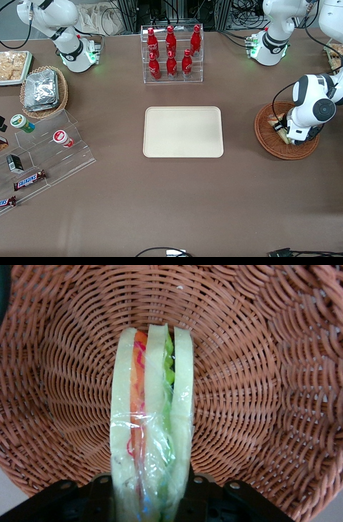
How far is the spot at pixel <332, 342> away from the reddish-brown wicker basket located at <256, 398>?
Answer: 0.065 m.
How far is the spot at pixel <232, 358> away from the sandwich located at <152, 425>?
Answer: 0.084 m.
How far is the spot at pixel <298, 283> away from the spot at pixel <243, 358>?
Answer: 0.058 m.
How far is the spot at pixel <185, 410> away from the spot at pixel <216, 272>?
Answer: 0.097 m.
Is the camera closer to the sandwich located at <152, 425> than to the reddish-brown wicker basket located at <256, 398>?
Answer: Yes.
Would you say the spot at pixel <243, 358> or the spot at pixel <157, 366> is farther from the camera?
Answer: The spot at pixel <243, 358>.
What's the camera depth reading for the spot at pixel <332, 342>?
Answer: 0.113 m.
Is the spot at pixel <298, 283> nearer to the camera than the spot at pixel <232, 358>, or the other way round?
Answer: The spot at pixel <298, 283>.
